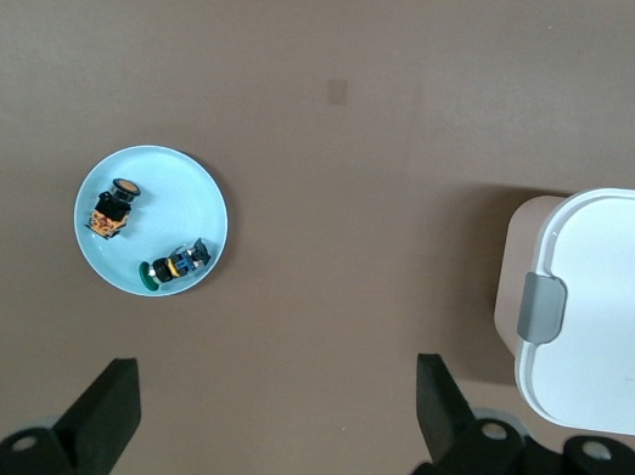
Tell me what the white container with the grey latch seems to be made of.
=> It seems to be made of plastic.
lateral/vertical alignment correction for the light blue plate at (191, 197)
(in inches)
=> 5.3 inches left and 0.6 inches up
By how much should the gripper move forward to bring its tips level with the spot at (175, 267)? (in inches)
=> 15.1 inches
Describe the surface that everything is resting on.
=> A plain brownish-grey surface
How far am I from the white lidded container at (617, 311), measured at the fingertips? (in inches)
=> 16.1 inches
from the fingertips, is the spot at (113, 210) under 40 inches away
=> yep
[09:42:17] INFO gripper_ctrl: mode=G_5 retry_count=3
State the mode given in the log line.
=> G_5
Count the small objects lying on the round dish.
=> There are two small objects on the dish.
